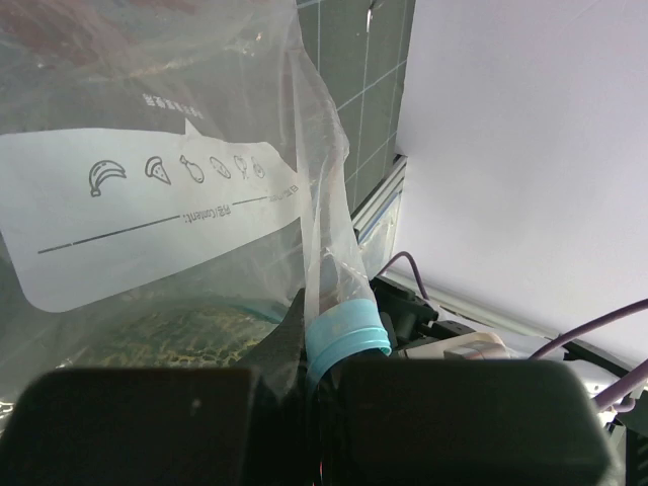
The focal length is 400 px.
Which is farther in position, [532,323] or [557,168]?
[532,323]

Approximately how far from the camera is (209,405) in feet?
0.104

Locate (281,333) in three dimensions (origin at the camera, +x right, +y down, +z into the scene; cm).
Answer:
(-1.0, 2.2, 9.7)

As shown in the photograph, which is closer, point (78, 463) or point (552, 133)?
point (78, 463)

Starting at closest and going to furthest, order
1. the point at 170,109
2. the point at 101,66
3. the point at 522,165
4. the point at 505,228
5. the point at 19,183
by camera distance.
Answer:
the point at 19,183
the point at 101,66
the point at 170,109
the point at 522,165
the point at 505,228

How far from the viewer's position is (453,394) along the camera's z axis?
0.032 m

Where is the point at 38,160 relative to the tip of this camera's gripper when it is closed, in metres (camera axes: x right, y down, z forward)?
(-0.119, -0.055, 0.019)

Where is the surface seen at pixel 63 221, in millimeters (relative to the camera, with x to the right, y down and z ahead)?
(-119, -11, 178)

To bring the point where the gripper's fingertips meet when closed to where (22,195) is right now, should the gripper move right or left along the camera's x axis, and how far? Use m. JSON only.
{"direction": "left", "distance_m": 0.123}

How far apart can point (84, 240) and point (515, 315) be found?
83.8cm

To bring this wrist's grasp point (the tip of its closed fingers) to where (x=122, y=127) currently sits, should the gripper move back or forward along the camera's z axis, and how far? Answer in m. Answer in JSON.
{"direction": "forward", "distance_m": 0.053}

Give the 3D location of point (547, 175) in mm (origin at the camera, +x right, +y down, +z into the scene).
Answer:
(349, -109, 619)

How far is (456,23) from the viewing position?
1.795 feet

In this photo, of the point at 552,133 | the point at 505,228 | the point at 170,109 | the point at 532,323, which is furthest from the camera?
the point at 532,323

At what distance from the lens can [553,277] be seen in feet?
2.392

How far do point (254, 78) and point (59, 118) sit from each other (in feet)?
0.424

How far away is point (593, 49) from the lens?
49.4cm

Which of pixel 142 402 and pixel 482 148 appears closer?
pixel 142 402

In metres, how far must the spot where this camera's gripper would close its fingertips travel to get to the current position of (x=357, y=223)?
0.469

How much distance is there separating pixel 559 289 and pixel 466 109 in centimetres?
38.5

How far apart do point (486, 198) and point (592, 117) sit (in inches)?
7.90

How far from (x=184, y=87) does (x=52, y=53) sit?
0.074 meters

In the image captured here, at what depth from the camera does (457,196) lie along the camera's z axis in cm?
72.5

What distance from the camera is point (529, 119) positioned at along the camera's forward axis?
58.2 centimetres

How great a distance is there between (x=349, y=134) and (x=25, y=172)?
0.363 metres

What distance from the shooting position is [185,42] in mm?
222

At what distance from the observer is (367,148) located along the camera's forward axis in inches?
21.20
